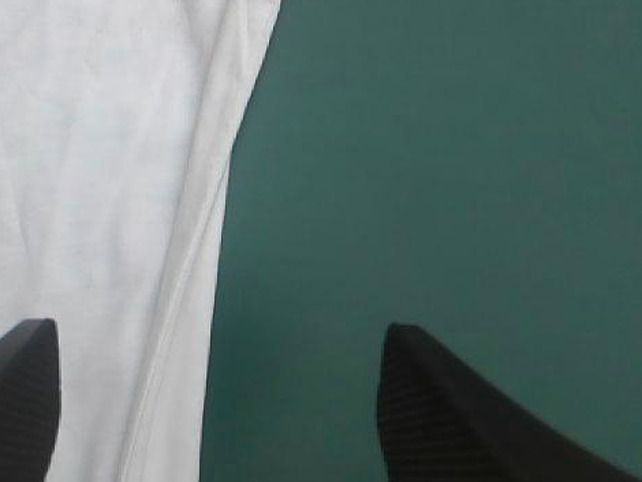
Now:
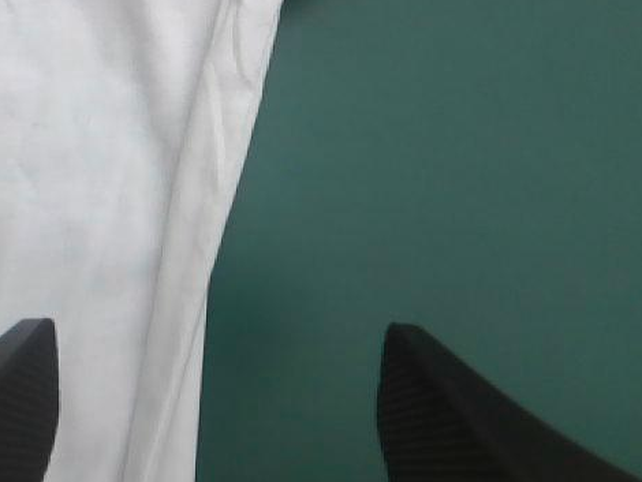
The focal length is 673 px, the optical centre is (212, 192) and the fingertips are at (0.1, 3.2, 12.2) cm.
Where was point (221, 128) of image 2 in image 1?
[245, 32]
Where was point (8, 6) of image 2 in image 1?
out of view
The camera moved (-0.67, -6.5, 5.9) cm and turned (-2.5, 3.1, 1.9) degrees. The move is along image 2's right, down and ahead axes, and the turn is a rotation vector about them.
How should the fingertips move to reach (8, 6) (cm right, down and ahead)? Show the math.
Match in image 1: out of view, so can't triangulate
Estimated depth ≈ 27.0 cm
Right of the camera = (x - centre x) * depth / focal length = (8 - 212) * 27.0 / 673 = -8.2 cm
Down from the camera = (y - centre y) * depth / focal length = (6 - 192) * 27.0 / 673 = -7.5 cm
Offset = (right, down, depth) - fingertips = (-8.2, -7.5, 27.0) - (0.1, 3.2, 12.2) = (-8.3, -10.7, 14.8) cm
Between the fingers? no
